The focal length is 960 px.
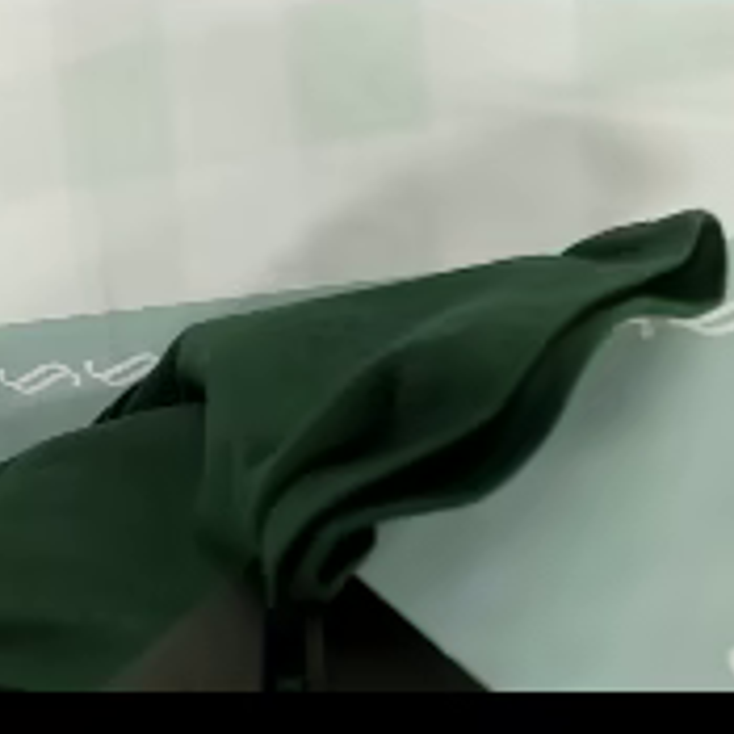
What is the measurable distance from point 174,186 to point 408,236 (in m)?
0.076

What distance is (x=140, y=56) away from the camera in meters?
0.292

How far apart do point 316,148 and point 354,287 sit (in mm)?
41

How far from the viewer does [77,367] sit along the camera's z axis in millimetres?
309

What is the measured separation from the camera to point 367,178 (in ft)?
0.901

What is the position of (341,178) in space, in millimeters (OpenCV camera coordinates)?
(-7, -54, 277)

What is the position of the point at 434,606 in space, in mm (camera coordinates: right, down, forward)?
(19, 70, 281)

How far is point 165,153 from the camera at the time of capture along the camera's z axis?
0.292m

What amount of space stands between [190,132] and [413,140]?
69 millimetres

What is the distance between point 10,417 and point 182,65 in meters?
0.129

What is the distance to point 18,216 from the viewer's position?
1.017 ft

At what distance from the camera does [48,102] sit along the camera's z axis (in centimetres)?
30.2

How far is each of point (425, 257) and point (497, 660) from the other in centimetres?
11.7

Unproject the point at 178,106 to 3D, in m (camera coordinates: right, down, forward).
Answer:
(-0.057, -0.079, 0.290)

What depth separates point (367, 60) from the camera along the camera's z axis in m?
0.271

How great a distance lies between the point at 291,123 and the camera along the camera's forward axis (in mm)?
280

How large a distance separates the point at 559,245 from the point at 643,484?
0.067 meters

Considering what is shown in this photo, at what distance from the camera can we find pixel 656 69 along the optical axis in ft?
0.822
